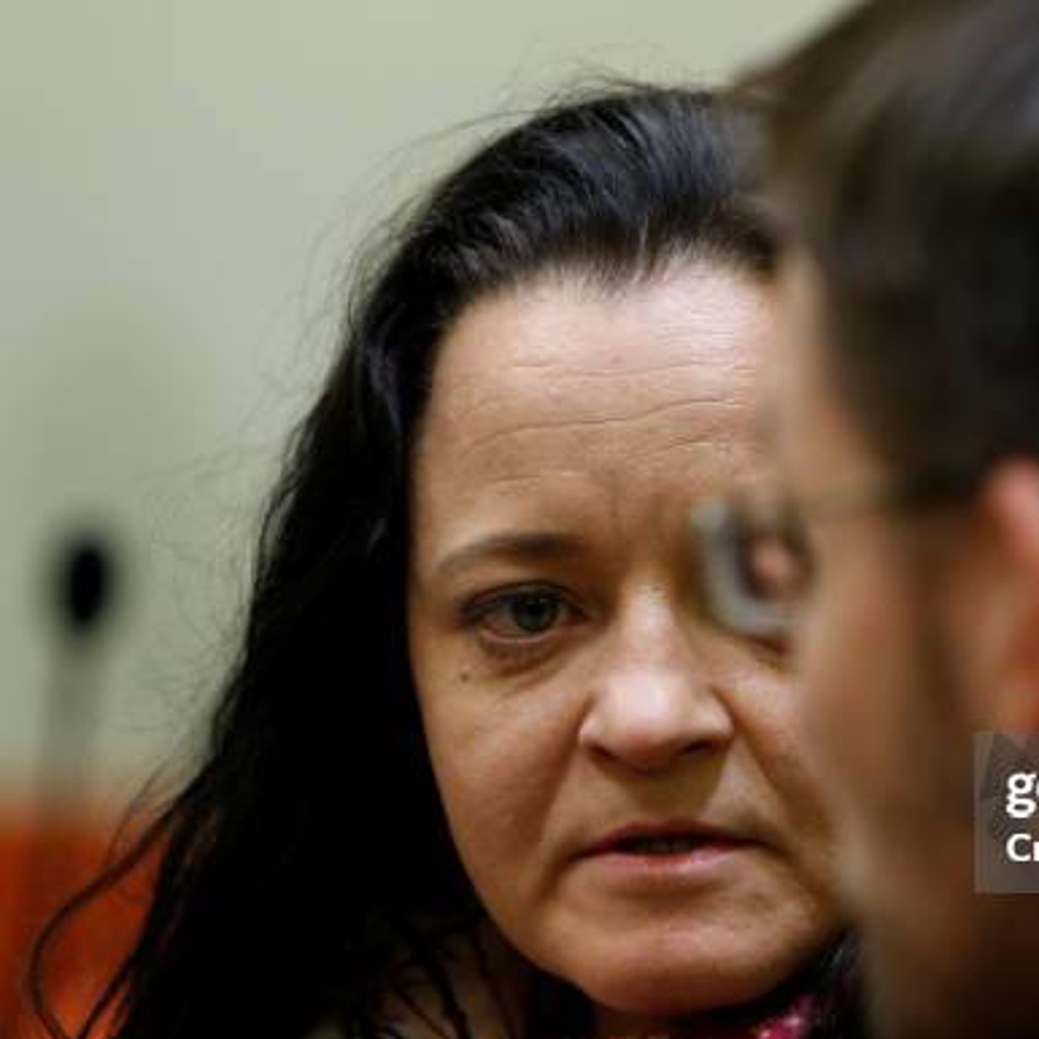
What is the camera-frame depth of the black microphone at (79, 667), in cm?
253.2
